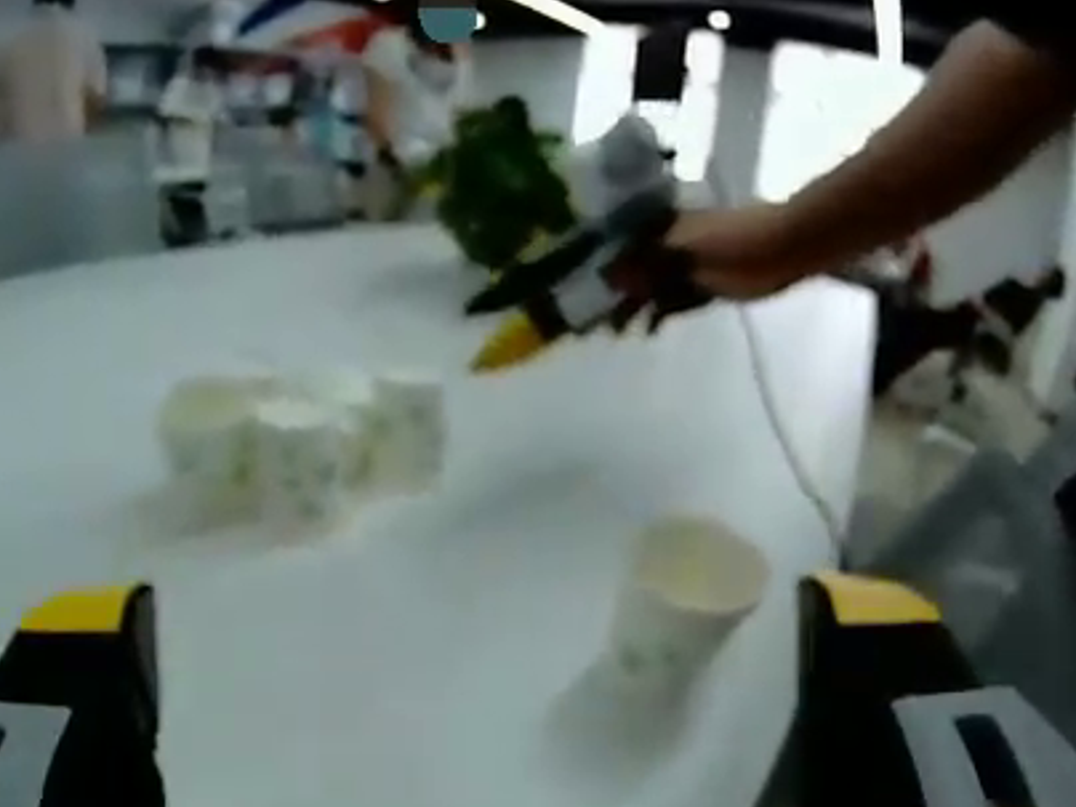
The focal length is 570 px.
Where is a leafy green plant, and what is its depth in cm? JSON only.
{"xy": [502, 195], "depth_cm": 79.7}
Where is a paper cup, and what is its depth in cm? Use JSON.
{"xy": [699, 576], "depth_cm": 23.4}
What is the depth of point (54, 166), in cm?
84.7
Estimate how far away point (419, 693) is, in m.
0.251
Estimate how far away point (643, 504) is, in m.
0.427
